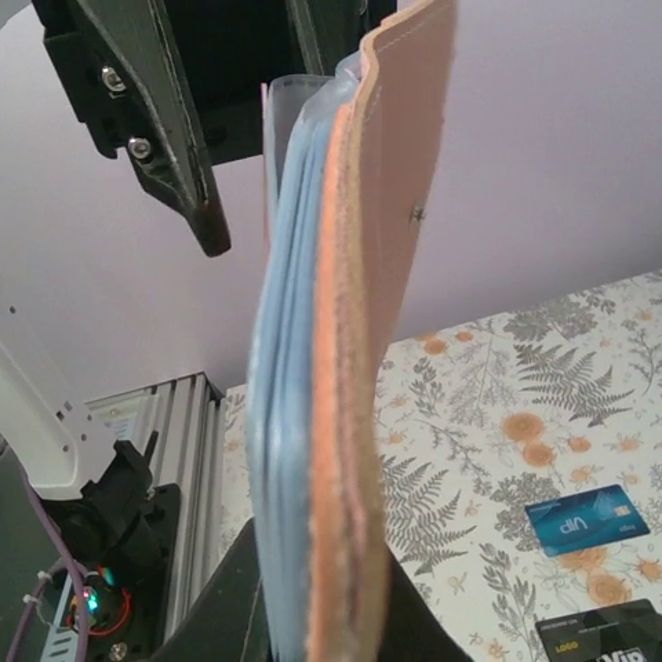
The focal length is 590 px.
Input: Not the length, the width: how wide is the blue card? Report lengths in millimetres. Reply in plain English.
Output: The blue card is roughly 48 mm across.
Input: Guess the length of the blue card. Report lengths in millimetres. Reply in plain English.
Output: The longest side of the blue card is approximately 85 mm.
